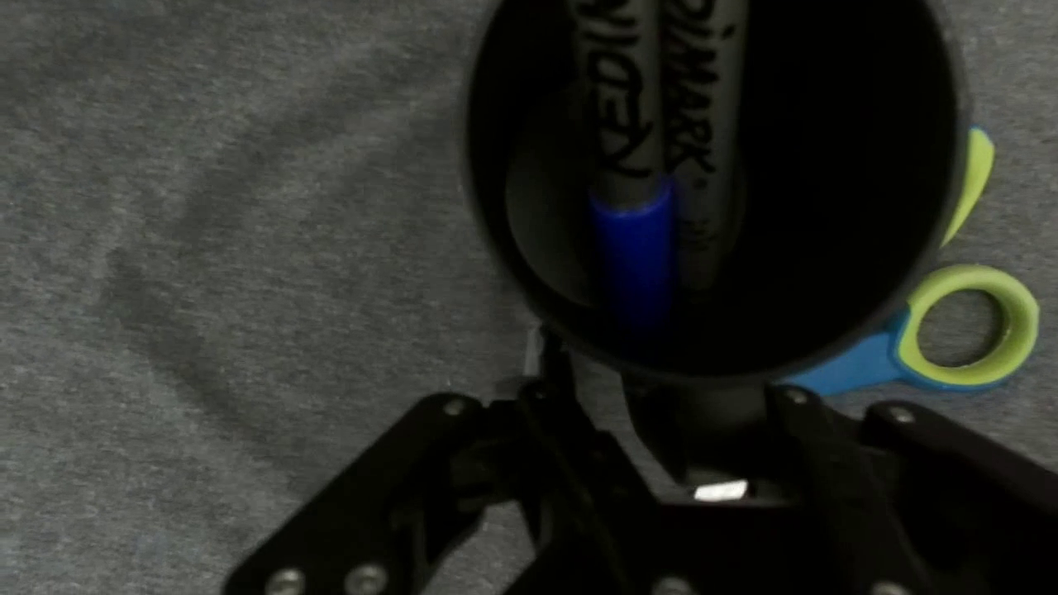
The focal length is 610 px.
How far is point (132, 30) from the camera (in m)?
0.19
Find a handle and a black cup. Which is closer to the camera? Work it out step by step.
Handle: at (960, 278), depth ≈ 19.7 cm
Black cup: at (857, 207), depth ≈ 11.8 cm
Compare the depths: 11.8 < 19.7
Closer to the camera: black cup
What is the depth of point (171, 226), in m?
0.20
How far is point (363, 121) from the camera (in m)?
0.20
